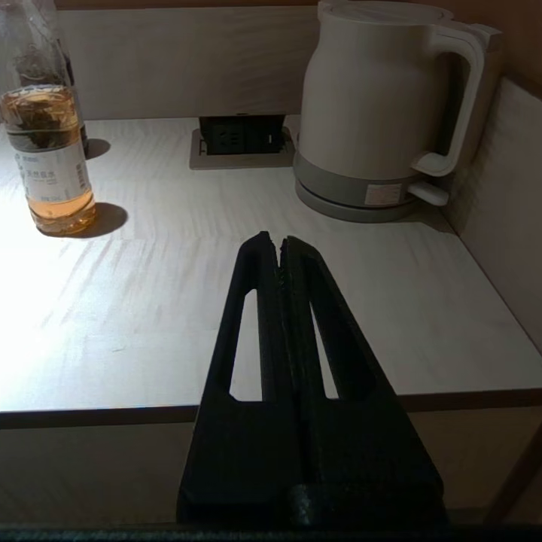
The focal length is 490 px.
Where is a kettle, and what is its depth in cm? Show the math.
Position in the image: (380, 80)
Edge pixels: (302, 96), (481, 131)
Apparent size = sqrt((481 - 302)^2 + (131 - 96)^2) = 182 px
True size ≈ 17.0 cm
Depth = focal length * true size / apparent size = 490 * 17.0 / 182 = 45.8 cm
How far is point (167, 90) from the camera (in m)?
0.71
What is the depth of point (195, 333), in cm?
37.7
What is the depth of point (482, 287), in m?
0.42
